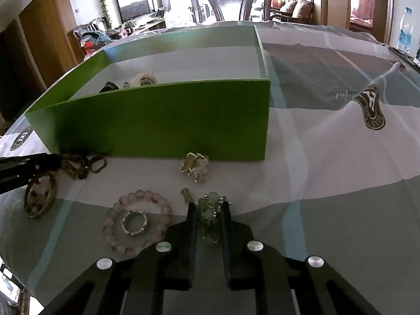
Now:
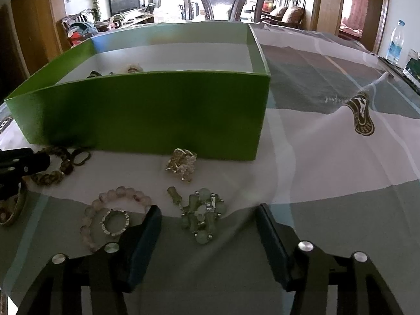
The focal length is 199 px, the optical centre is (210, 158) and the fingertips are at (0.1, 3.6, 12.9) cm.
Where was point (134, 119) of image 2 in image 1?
[149, 127]
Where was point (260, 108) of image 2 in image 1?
[266, 112]
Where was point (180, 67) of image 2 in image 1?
[191, 76]
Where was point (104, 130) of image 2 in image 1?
[120, 138]
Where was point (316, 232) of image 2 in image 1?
[325, 230]
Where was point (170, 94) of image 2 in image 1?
[181, 103]
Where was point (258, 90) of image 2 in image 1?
[264, 95]
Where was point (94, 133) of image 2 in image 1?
[110, 140]
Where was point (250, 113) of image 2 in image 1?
[257, 116]
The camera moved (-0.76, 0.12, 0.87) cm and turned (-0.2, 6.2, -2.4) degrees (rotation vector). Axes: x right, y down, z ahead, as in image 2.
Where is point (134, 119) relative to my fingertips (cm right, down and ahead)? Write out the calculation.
In image 1: (149, 127)
Lens distortion: small
Corrected for the turn = (149, 127) rotated by (0.2, -6.2, 2.4) degrees = (126, 122)
Disparity in x = 126 - 134 = -8 px, too small to triangulate
Depth ~ 13.7 cm
Right of the camera ~ -5.5 cm
Down from the camera ~ -2.8 cm
From the fingertips = (right, down, depth) - fingertips = (-5.5, -2.8, 13.7) - (0.1, 3.6, 12.9) = (-5.6, -6.4, 0.8) cm
Would the fingertips close on that exact spot? no
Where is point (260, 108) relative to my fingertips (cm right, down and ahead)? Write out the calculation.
In image 1: (266, 112)
Lens distortion: small
Corrected for the turn = (266, 112) rotated by (0.2, -6.2, 2.4) degrees = (245, 114)
Disparity in x = 245 - 260 = -15 px
Pixels from centre = 245 - 210 = 35 px
Depth = (focal length * move right - pixels from centre * move ahead) / disparity = (199 * (-0.76) - 35 * 0.87) / (-15) = (-151.24 - 30.45) / (-15) = -181.69 / (-15) = 12.1 cm
Right of the camera ~ 3.2 cm
Down from the camera ~ -3.2 cm
From the fingertips = (right, down, depth) - fingertips = (3.2, -3.2, 12.1) - (0.1, 3.6, 12.9) = (3.1, -6.8, -0.8) cm
Would the fingertips close on that exact spot? no
